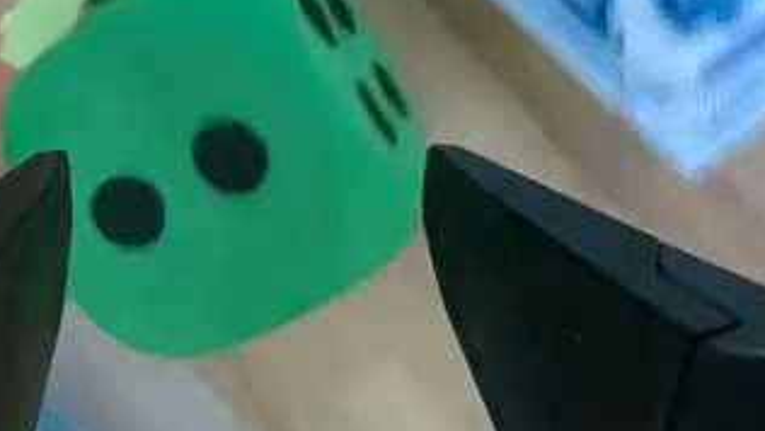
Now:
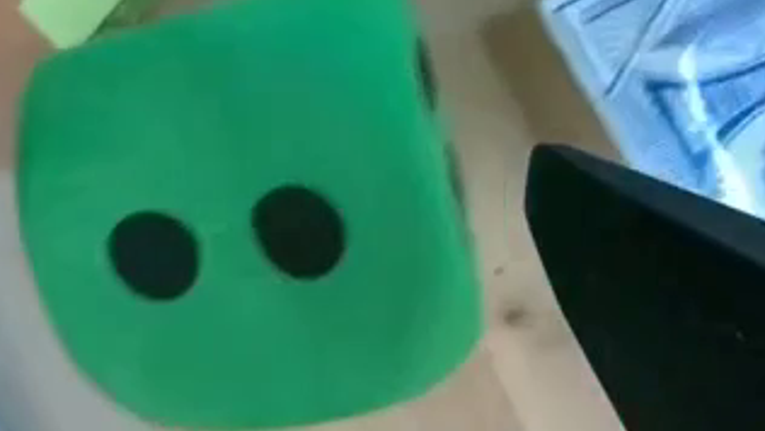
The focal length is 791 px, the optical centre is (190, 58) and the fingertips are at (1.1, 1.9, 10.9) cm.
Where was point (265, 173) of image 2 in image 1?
[192, 120]
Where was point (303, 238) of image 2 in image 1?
[236, 162]
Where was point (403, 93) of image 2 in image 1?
[291, 25]
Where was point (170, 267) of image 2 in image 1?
[144, 217]
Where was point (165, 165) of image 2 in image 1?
[117, 137]
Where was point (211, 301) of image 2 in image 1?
[181, 235]
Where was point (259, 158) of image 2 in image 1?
[184, 108]
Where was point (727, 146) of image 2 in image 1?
out of view
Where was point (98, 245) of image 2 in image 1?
[84, 217]
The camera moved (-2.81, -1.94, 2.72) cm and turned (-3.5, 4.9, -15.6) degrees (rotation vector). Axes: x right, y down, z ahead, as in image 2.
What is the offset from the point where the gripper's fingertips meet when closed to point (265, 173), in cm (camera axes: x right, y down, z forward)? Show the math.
In image 1: (192, 120)
Lens distortion: small
With the camera's turn undone = (192, 120) rotated by (3.5, -4.9, 15.6) degrees = (115, 61)
Disparity in x = 115 - 265 = -150 px
Pixels from centre = 115 - 190 = -75 px
Depth = (focal length * move right - pixels from centre * move ahead) / disparity = (791 * (-2.81) - (-75) * 2.72) / (-150) = (-2222.71 - (-204)) / (-150) = -2018.71 / (-150) = 13.5 cm
Right of the camera = (x - centre x) * depth / focal length = (265 - 190) * 13.5 / 791 = 1.3 cm
Down from the camera = (y - centre y) * depth / focal length = (173 - 58) * 13.5 / 791 = 2.0 cm
From the fingertips = (right, down, depth) - fingertips = (1.3, 2.0, 13.5) - (1.1, 1.9, 10.9) = (0.2, 0.1, 2.6) cm
If I closed now, would that point be between the fingertips? no
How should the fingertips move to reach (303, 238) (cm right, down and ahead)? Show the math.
In image 1: (236, 162)
Lens distortion: small
With the camera's turn undone = (236, 162) rotated by (3.5, -4.9, 15.6) degrees = (146, 113)
Disparity in x = 146 - 303 = -157 px
Pixels from centre = 146 - 190 = -44 px
Depth = (focal length * move right - pixels from centre * move ahead) / disparity = (791 * (-2.81) - (-44) * 2.72) / (-157) = (-2222.71 - (-119.68)) / (-157) = -2103.03 / (-157) = 13.4 cm
Right of the camera = (x - centre x) * depth / focal length = (303 - 190) * 13.4 / 791 = 1.9 cm
Down from the camera = (y - centre y) * depth / focal length = (238 - 58) * 13.4 / 791 = 3.0 cm
From the fingertips = (right, down, depth) - fingertips = (1.9, 3.0, 13.4) - (1.1, 1.9, 10.9) = (0.8, 1.1, 2.5) cm
If I closed now, would that point be between the fingertips? no
